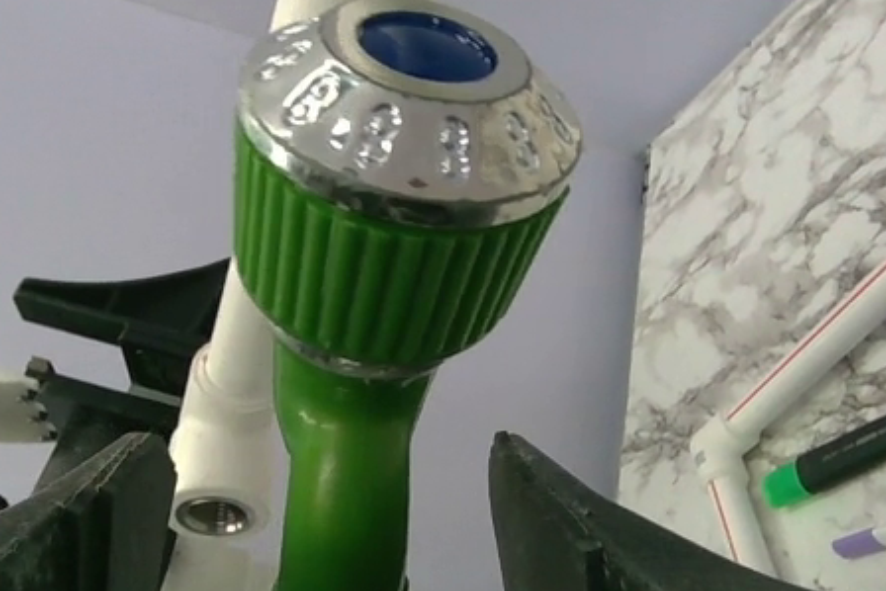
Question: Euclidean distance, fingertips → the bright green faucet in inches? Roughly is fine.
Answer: 3 inches

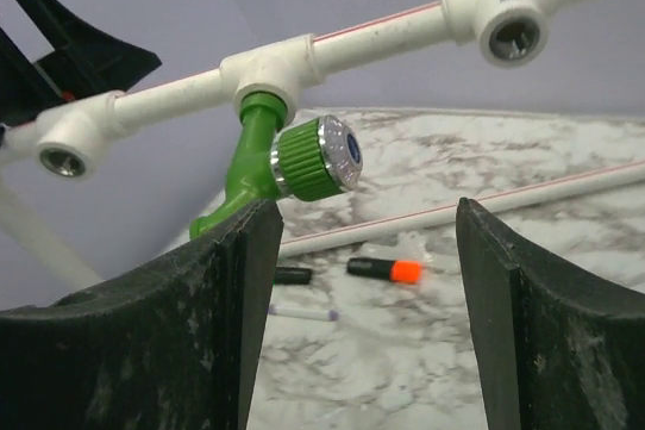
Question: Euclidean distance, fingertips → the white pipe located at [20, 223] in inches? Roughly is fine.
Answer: 15 inches

